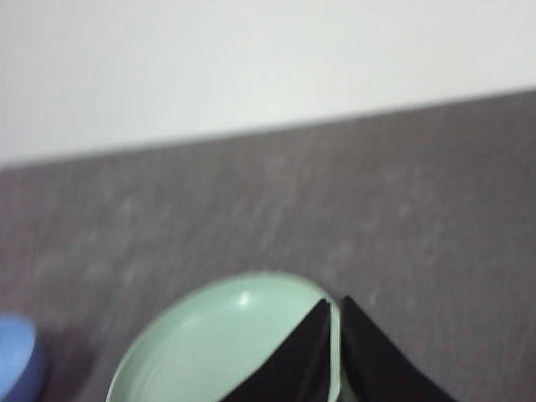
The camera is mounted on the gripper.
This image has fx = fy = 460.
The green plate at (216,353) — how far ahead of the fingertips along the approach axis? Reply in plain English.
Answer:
Counting only the direction the gripper points, the green plate at (216,353) is ahead of the jaw tips by 0.238 m.
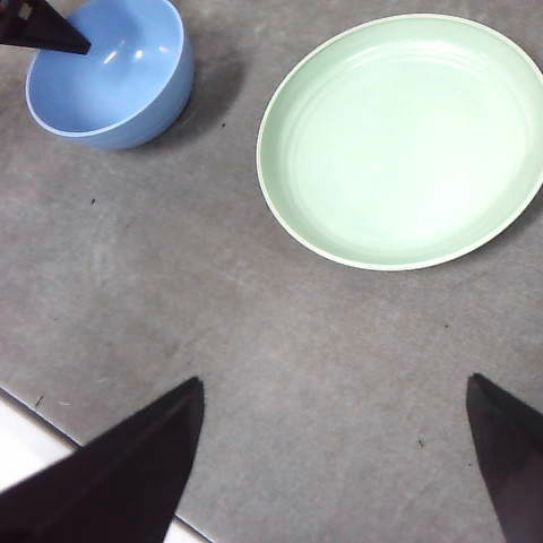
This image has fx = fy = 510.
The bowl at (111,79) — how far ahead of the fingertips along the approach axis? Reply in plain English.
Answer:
Counting only the direction the gripper points, the bowl at (111,79) is ahead of the jaw tips by 0.377 m.
